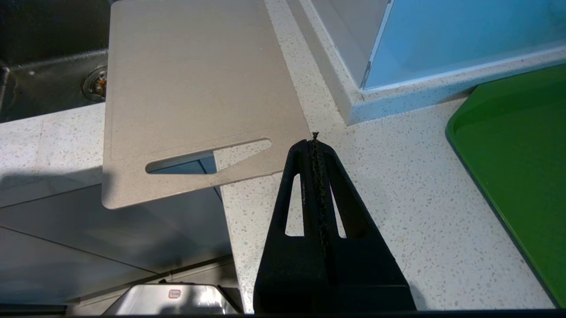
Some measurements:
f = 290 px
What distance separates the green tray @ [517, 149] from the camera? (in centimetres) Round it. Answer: 35 cm.
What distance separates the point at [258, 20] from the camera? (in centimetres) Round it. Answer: 46 cm.
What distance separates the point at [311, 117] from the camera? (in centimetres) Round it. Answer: 37 cm.
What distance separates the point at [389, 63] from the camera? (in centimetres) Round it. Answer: 31 cm.
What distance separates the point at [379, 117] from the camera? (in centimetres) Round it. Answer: 38 cm.
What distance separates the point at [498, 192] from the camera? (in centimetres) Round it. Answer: 32 cm.
